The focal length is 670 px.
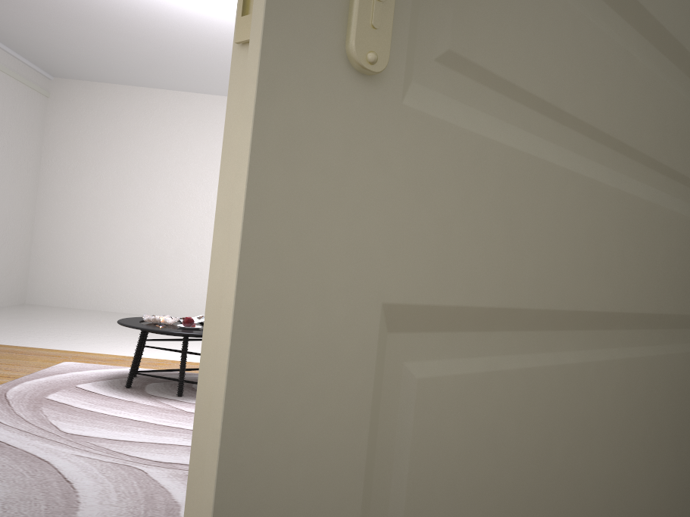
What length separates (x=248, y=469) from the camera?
345mm

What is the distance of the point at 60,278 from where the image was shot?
962 centimetres

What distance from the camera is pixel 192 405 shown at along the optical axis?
14.0 feet

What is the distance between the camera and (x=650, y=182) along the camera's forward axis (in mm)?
753

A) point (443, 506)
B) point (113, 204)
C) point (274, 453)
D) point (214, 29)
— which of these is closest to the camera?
point (274, 453)

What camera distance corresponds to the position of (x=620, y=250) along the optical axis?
0.68 m

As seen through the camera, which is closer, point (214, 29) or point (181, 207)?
point (214, 29)

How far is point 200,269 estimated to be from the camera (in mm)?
9634

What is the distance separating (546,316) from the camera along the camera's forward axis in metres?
0.58

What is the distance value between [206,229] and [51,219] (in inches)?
85.3

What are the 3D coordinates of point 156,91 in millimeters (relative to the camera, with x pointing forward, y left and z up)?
(9645, 2678, 2379)

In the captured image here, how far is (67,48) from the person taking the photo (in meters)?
8.06

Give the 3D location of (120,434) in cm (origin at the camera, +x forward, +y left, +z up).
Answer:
(348, 114, -90)

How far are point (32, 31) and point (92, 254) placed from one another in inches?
127

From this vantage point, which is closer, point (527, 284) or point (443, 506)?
point (443, 506)

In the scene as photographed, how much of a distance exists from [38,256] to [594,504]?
32.9 ft

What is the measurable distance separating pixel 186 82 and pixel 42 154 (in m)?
2.38

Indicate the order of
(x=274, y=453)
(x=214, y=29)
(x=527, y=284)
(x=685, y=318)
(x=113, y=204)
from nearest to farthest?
(x=274, y=453) < (x=527, y=284) < (x=685, y=318) < (x=214, y=29) < (x=113, y=204)

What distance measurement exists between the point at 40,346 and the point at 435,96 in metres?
6.36

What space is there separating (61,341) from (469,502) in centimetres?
661

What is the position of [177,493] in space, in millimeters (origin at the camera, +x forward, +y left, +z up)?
(2715, 667, -938)

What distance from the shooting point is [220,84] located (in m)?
9.00

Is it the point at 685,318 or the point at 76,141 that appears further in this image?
the point at 76,141
